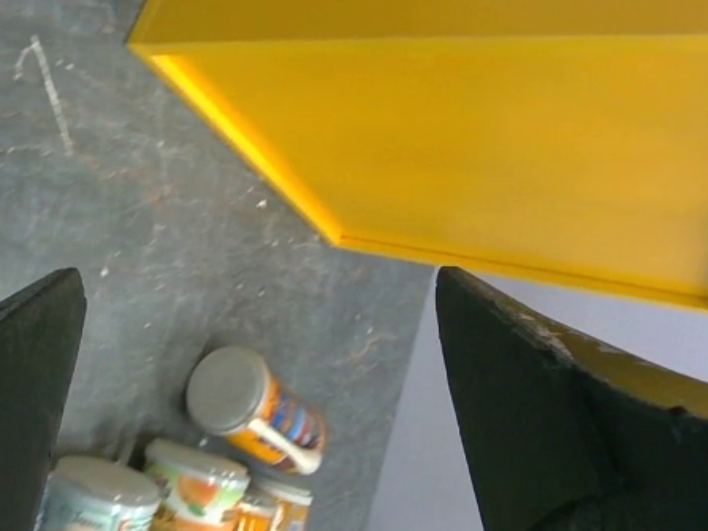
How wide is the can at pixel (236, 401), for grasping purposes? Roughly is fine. 2 inches
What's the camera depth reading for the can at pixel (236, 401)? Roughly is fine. 18 inches
